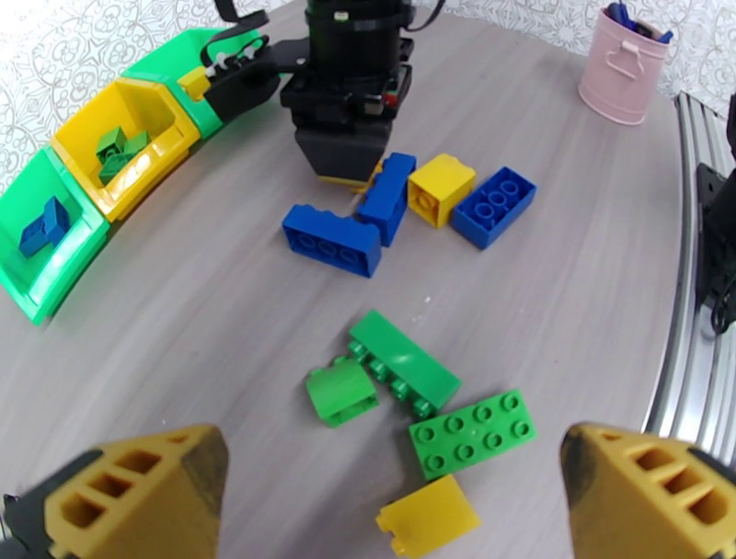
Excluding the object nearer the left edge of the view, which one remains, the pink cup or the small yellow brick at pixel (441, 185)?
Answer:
the pink cup
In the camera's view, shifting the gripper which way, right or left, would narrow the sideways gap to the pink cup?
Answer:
right
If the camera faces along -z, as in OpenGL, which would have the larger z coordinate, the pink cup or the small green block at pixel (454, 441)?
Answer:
the small green block
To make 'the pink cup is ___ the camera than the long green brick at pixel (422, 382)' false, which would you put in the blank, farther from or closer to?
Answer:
closer to
